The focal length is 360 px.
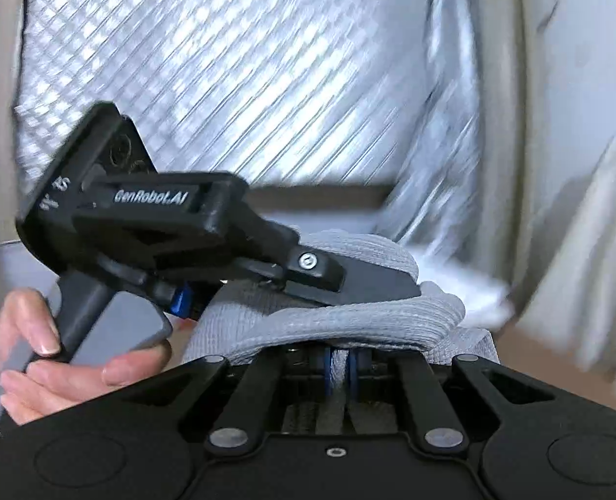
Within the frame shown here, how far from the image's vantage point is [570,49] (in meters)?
0.957

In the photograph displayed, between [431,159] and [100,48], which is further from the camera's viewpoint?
[431,159]

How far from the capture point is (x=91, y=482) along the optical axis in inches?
1.60

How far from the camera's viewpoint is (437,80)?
1204mm

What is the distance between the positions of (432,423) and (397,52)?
52.47 inches

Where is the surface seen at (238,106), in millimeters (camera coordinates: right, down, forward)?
(-225, -452, 1069)

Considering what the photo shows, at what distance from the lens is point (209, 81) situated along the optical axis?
102.9cm

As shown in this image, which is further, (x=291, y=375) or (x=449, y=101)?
(x=449, y=101)

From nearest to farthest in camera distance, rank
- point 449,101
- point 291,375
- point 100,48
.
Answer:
1. point 291,375
2. point 100,48
3. point 449,101

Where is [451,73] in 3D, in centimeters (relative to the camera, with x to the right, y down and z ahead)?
(52.7, -66.2, 116.8)

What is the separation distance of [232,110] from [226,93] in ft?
0.196

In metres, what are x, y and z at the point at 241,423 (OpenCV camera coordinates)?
(-0.013, 0.032, 0.062)

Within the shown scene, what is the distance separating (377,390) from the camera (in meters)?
0.091

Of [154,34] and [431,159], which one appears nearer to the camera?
[154,34]

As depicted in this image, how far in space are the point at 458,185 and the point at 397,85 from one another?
0.431 meters

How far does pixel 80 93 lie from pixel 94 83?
5.5 cm

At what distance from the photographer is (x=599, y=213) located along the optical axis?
2.275 feet

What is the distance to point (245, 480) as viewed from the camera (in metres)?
0.047

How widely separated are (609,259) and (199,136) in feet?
3.945

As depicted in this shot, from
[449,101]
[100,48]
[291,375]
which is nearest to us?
[291,375]

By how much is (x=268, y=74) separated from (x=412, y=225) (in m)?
0.730

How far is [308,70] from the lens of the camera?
3.541 ft

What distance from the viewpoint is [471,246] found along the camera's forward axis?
1290mm
